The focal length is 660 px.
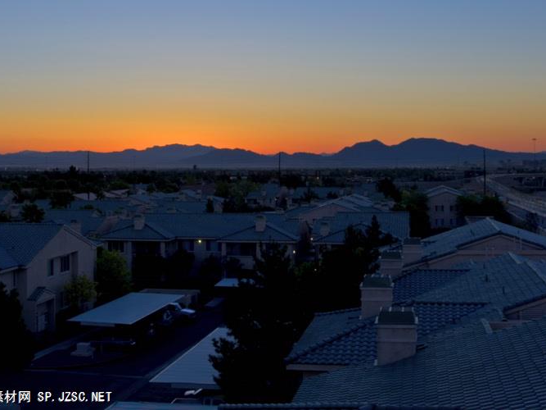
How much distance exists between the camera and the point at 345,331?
13.3m

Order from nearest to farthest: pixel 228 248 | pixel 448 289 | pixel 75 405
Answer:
pixel 448 289 → pixel 75 405 → pixel 228 248

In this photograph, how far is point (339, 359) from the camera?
481 inches

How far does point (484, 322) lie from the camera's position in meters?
11.7

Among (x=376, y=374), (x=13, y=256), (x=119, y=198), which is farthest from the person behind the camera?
(x=119, y=198)

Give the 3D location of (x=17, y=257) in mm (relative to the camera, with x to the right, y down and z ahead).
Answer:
(-11144, 2311, 29528)

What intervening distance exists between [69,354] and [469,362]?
20974 mm

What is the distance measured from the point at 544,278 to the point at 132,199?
56800 mm

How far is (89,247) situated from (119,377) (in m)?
11.9

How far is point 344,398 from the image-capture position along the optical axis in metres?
9.55

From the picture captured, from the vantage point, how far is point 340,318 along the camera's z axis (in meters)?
16.1

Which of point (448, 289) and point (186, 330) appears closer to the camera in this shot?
point (448, 289)

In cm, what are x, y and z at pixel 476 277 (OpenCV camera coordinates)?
(568, 202, 1802)

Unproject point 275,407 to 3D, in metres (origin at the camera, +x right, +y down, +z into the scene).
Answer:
(0.03, 2.42, 7.87)

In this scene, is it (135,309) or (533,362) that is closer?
(533,362)

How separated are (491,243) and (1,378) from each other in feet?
60.3

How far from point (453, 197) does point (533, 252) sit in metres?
45.1

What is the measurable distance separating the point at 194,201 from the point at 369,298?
184 feet

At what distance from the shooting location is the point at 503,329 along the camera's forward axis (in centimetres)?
1116

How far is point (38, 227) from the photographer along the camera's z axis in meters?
31.8

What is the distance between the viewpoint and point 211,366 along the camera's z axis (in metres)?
19.2

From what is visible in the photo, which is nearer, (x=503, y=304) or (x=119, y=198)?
(x=503, y=304)

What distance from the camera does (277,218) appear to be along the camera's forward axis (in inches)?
1824
